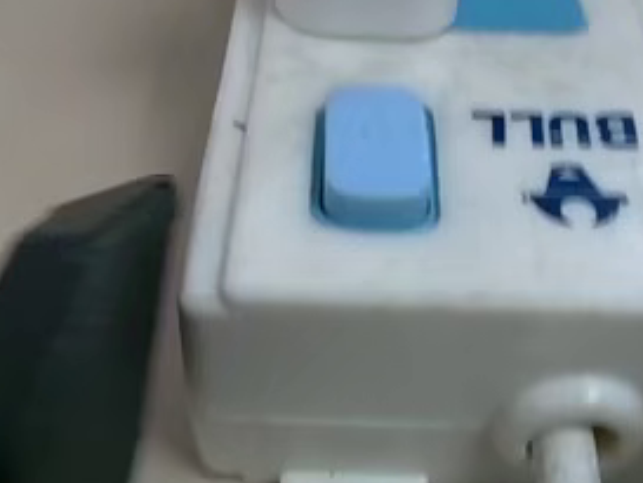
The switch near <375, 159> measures 1.3 centimeters across.
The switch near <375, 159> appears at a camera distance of 9.6 centimeters.
